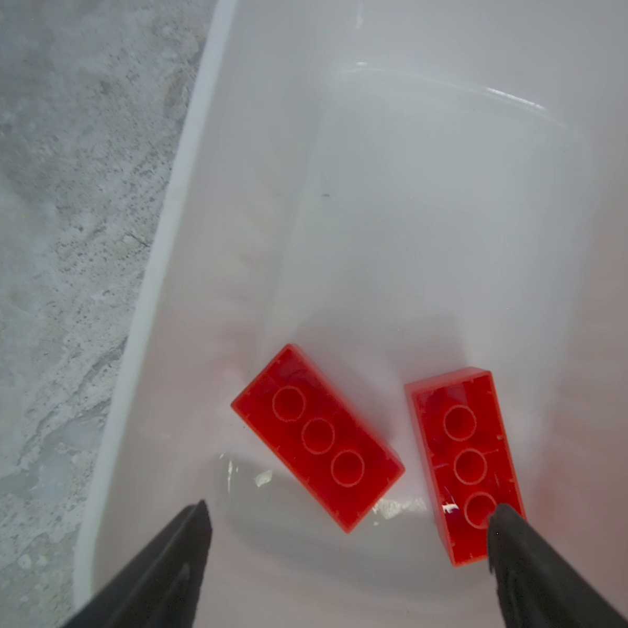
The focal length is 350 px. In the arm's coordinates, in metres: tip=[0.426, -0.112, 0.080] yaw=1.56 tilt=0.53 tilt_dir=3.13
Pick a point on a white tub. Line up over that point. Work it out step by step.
White tub: at (483, 184)
Going straight down, the gripper lands at: (344, 473)
Error right in the image ≈ 0.063 m
Error up in the image ≈ 0.113 m
Image right, in the arm's axes = (cos(yaw), sin(yaw)) = (cos(1.56), sin(1.56)) = (0.011, 1.000)
Image up, in the arm's axes = (-sin(yaw), cos(yaw)) = (-1.000, 0.011)
Move = error right * image right + error up * image up = 0.063 * (0.011, 1.000) + 0.113 * (-1.000, 0.011) = (-0.112, 0.064) m
Target = tip + move = (0.426, -0.112) + (-0.112, 0.064) = (0.314, -0.048) m
Length of the move = sqrt((-0.112)^2 + 0.064^2) = 0.129 m
Lined up before the move (within 0.02 m)? 0.129 >= 0.02, so no
